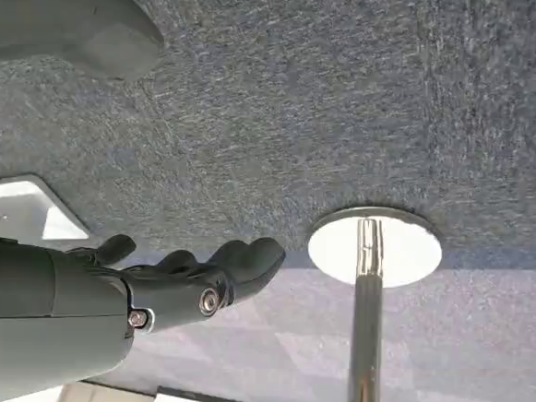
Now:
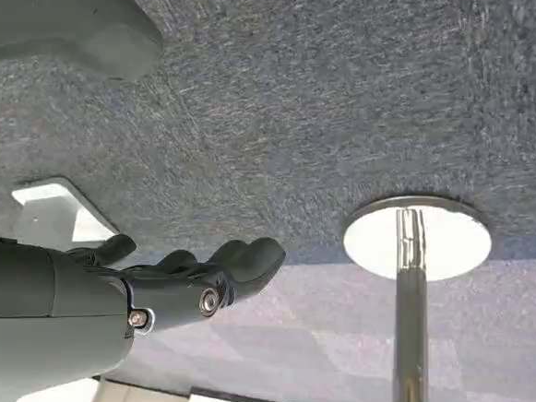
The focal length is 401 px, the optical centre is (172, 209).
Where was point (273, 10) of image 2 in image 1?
[247, 24]
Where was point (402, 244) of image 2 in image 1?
[362, 252]
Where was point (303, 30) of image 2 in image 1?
[276, 45]
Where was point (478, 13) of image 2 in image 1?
[434, 41]
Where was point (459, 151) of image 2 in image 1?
[416, 167]
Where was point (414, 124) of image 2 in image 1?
[376, 139]
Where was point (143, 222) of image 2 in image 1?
[114, 222]
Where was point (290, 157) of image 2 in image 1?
[259, 165]
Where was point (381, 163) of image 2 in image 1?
[344, 175]
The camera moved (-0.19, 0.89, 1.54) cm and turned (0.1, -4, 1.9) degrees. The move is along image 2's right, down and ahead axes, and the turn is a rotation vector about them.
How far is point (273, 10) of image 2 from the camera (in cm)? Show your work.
In image 1: (247, 24)
Lens distortion: small
With the camera's turn undone = (247, 24) rotated by (-0.1, 4, -1.9) degrees = (270, 19)
Disparity in y = 19 − 10 = 9 px, too small to triangulate
Depth by eye ≈ 64.3 cm
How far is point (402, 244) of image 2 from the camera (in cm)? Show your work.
In image 1: (362, 252)
Lens distortion: small
With the camera's turn undone = (362, 252) rotated by (-0.1, 4, -1.9) degrees = (399, 247)
Disparity in x = 399 − 402 = -3 px, too small to triangulate
Depth by eye ≈ 90.2 cm
